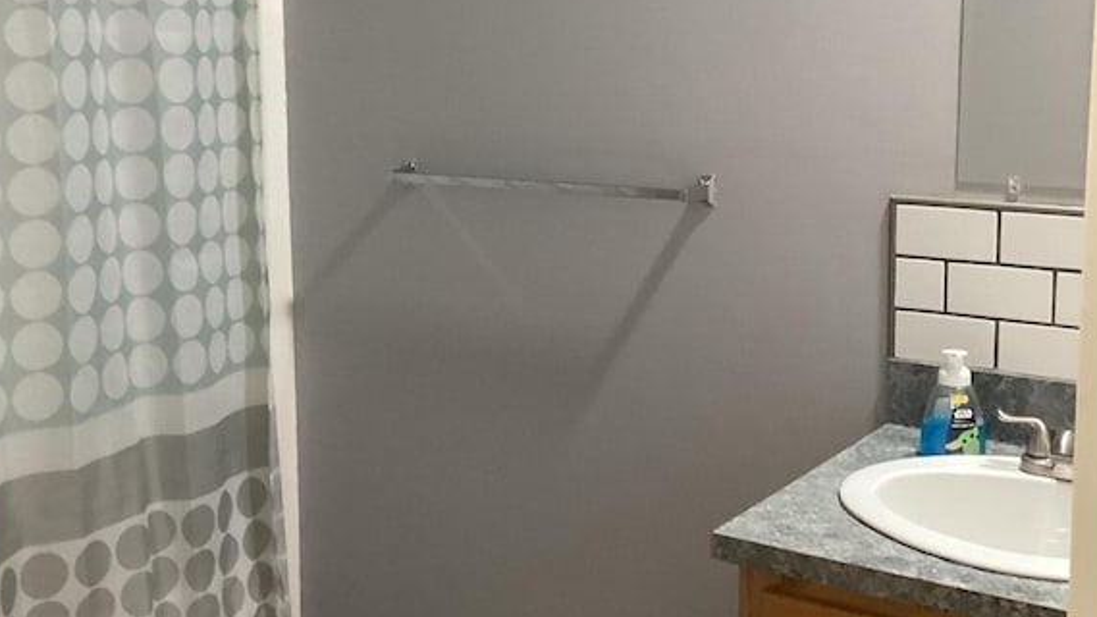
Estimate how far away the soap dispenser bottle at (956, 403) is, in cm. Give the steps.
Endpoints: (949, 349), (953, 455)
Real size ≈ 14.4 cm
Size in pixels = sqrt((953 - 949)^2 + (455 - 349)^2) = 106 px
Focal length ≈ 1470 px
Depth = focal length * real size / size in pixels = 1470 * 14.4 / 106 = 199.7 cm
